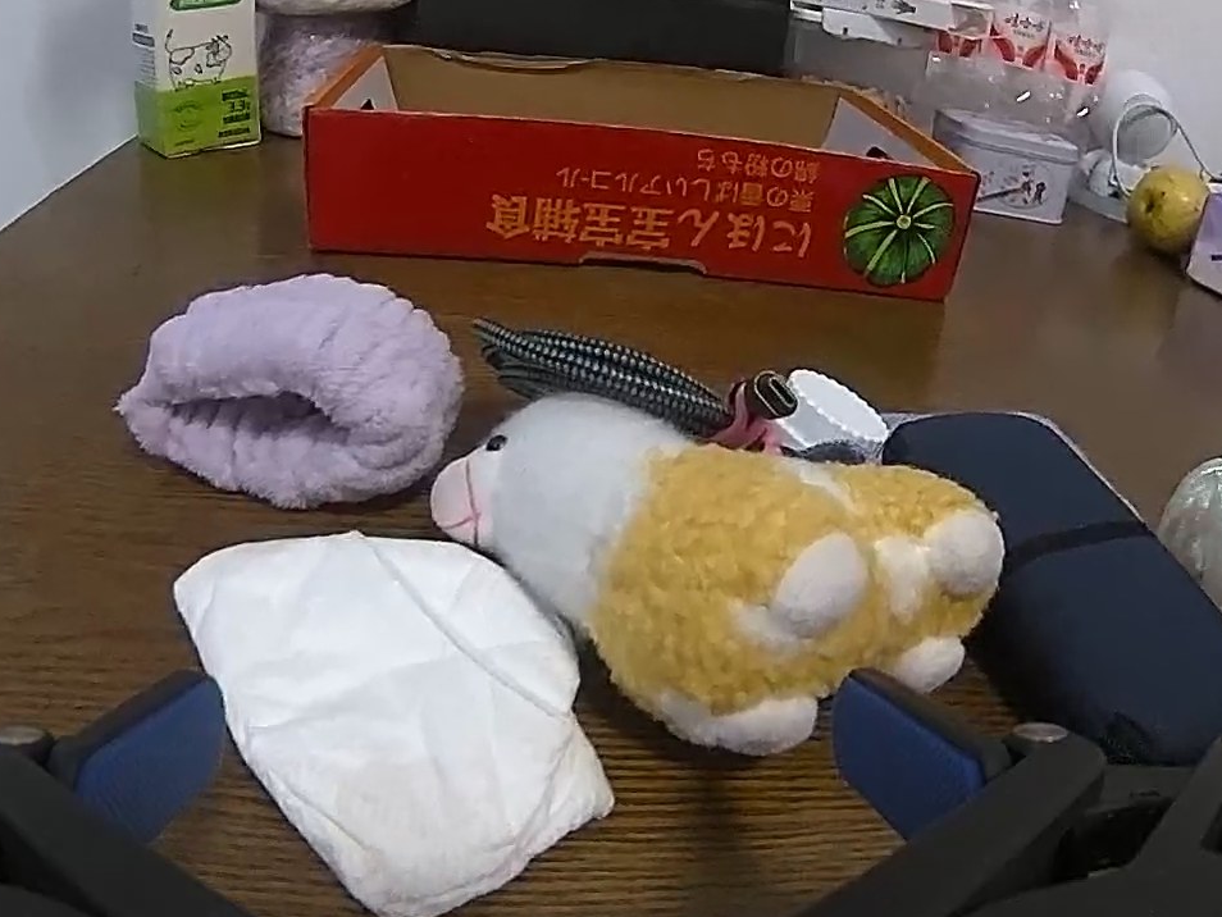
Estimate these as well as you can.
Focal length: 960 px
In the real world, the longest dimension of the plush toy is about 13 cm.
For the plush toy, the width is 6 cm.
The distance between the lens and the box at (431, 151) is 41 cm.
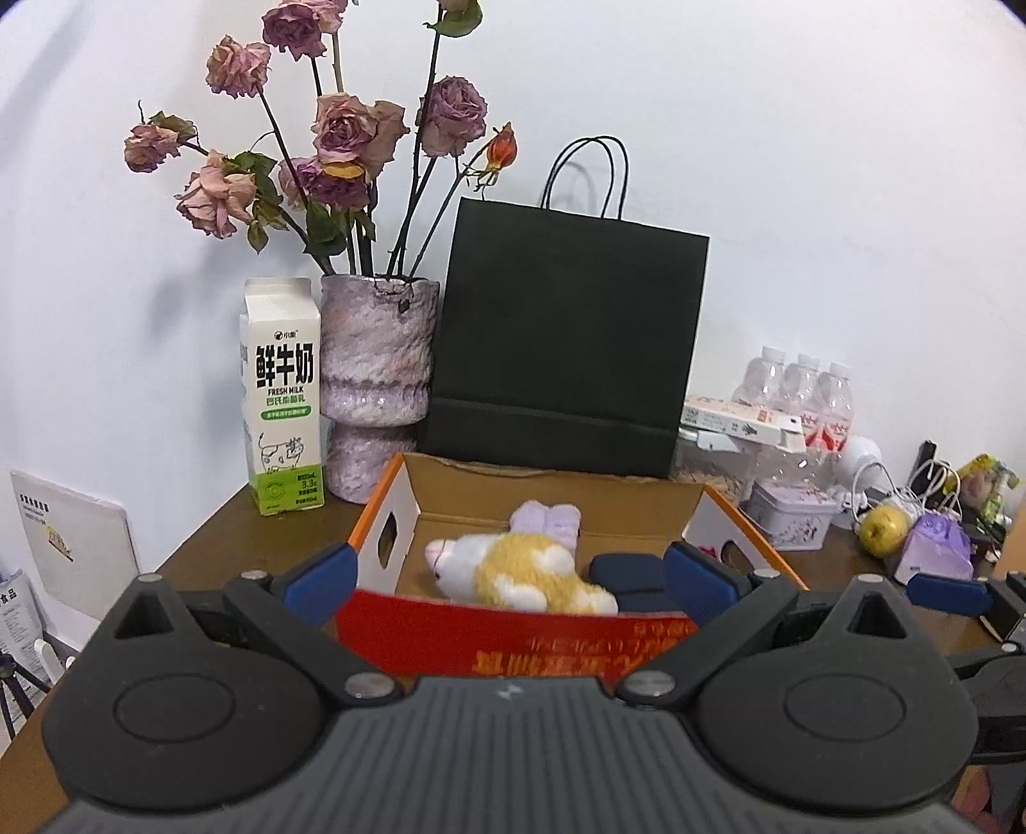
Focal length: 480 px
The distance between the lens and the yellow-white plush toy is 26 cm.
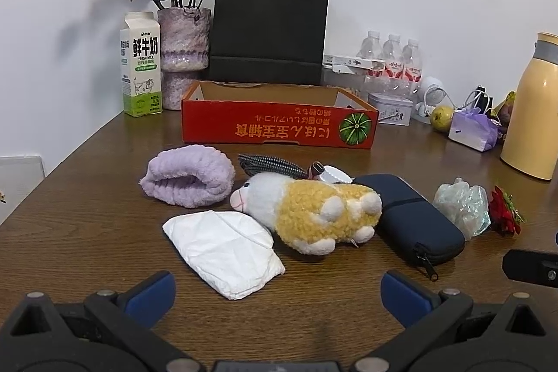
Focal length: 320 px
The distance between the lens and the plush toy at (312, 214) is 24 cm.
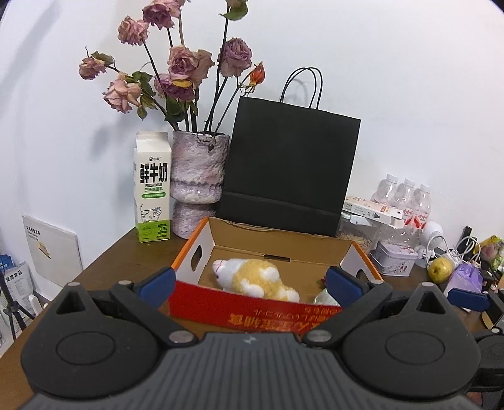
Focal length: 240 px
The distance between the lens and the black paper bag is 45 cm.
